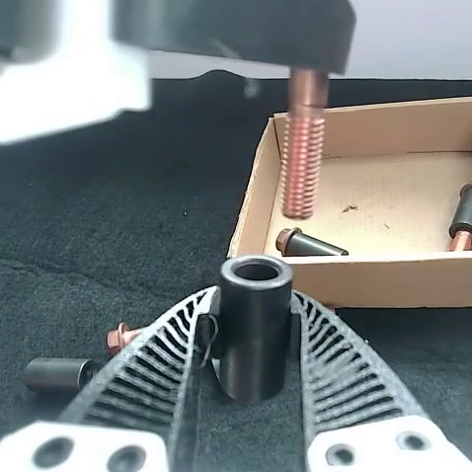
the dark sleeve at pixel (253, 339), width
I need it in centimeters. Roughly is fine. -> About 2 centimeters
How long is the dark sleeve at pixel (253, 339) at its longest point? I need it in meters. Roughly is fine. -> About 0.04 meters
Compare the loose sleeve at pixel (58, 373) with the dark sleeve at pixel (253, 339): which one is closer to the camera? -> The dark sleeve
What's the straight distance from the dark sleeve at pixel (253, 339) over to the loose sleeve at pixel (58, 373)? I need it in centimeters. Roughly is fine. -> About 18 centimeters
